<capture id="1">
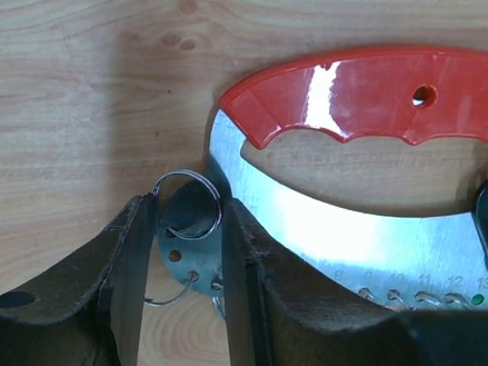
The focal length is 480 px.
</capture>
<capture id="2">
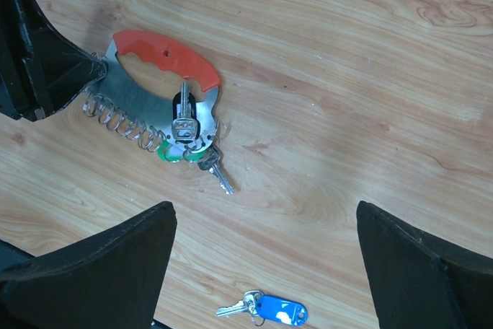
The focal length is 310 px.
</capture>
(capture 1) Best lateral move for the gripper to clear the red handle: left.
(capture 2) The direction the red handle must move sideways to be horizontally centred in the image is right.
